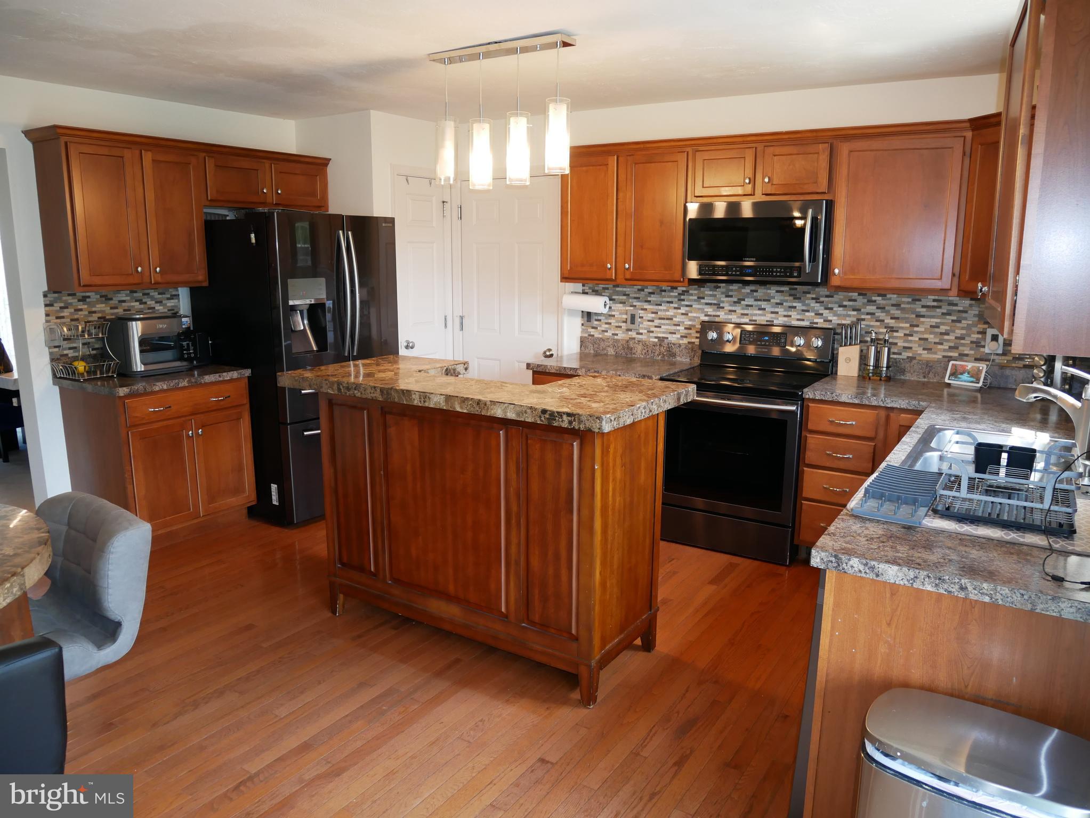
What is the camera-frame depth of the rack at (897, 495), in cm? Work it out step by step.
Edges: (852, 513), (942, 474)
Actual span parallel to the image plane ≈ 26.4 cm
Span in the image = √((942 − 852)² + (513 − 474)²) = 98 px
Focal length ≈ 760 px
Depth = focal length × actual span ÷ span in the image = 760 × 26.4 ÷ 98 = 204.7 cm
